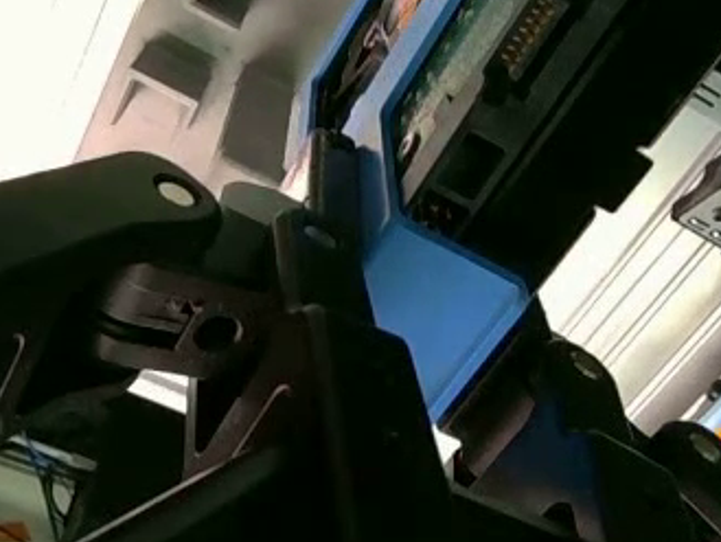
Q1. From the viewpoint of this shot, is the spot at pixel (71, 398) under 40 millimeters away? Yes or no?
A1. No

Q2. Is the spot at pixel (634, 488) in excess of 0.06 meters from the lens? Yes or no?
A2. Yes

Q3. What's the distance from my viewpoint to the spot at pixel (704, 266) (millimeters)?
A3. 544 millimeters

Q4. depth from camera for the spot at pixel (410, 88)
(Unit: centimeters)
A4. 16.1 centimeters

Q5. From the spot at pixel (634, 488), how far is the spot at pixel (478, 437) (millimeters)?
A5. 36 millimeters

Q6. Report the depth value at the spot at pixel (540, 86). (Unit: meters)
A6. 0.127 meters

